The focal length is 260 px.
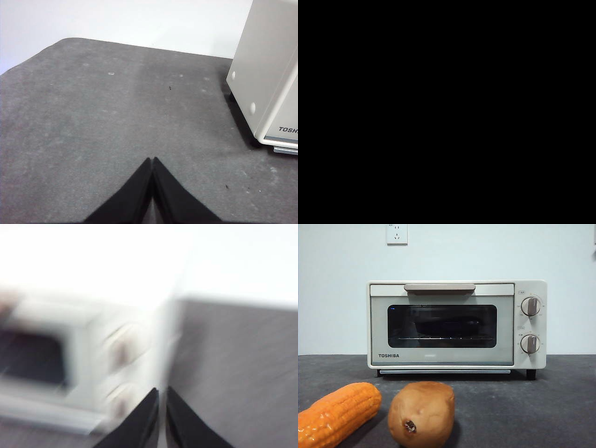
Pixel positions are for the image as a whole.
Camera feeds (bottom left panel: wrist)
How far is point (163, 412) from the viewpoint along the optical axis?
0.392 m

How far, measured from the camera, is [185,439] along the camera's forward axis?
0.076 meters

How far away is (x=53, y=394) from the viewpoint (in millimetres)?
336

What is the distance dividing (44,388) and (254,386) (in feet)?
1.072

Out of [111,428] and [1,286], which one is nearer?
[1,286]

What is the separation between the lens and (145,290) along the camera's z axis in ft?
0.820

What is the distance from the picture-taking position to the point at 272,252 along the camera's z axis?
61.9 centimetres

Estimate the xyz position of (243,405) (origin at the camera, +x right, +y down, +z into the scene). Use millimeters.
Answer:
(147, 109, 401)

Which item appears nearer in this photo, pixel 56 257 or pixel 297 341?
pixel 56 257

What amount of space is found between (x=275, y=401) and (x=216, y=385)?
9.3 centimetres

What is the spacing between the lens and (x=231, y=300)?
0.709 m

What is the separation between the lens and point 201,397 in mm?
416

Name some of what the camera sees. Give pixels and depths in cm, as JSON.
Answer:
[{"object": "oven", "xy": [76, 345], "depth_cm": 28.3}]

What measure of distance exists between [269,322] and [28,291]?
1.798ft

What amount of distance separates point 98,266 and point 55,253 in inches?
2.92

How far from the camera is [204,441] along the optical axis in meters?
0.075

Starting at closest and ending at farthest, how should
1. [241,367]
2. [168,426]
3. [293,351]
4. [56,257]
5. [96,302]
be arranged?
1. [168,426]
2. [96,302]
3. [56,257]
4. [241,367]
5. [293,351]

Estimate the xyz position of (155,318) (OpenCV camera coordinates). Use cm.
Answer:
(0.6, -1.6, 24.1)
